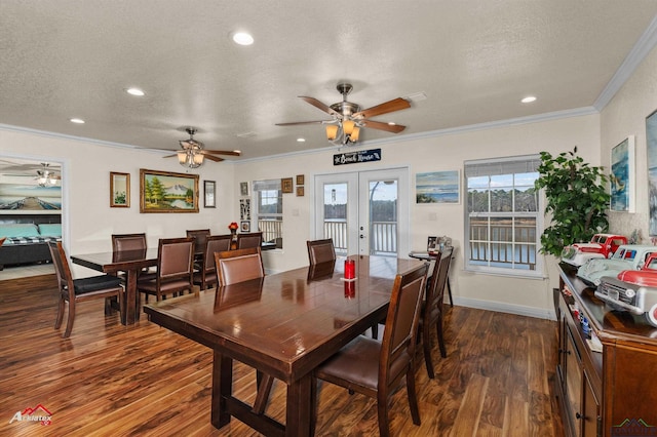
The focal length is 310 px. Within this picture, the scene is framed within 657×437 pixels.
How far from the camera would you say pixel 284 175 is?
6133 millimetres

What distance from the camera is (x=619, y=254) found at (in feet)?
5.33

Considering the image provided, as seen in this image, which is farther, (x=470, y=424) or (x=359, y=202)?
(x=359, y=202)

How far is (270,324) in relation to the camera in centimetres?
143

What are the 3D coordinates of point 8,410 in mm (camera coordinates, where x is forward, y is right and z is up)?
(2010, -2078, -1251)

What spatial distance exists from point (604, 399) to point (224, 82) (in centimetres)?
315

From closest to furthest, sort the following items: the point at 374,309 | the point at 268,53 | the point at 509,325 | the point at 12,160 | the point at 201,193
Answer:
the point at 374,309 → the point at 268,53 → the point at 509,325 → the point at 12,160 → the point at 201,193

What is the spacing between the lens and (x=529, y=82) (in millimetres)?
2783

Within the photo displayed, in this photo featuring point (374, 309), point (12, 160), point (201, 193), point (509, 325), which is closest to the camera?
point (374, 309)

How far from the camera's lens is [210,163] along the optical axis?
21.6ft

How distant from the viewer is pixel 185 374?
8.10 feet

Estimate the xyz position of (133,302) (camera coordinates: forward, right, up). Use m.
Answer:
(3.56, -2.24, -0.96)

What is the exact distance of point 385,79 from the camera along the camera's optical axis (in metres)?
2.72

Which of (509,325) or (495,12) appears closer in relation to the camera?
(495,12)

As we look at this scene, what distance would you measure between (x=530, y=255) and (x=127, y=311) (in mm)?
4891

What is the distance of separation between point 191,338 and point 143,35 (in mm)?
1987

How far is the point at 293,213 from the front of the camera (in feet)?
19.9

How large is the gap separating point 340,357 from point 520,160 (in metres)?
3.54

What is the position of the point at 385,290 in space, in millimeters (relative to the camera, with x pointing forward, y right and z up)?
(2051, 378, -480)

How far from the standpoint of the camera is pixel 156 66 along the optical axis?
250 cm

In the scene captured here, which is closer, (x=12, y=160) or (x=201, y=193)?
(x=12, y=160)

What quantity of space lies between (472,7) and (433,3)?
238 mm

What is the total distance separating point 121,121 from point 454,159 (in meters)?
4.43
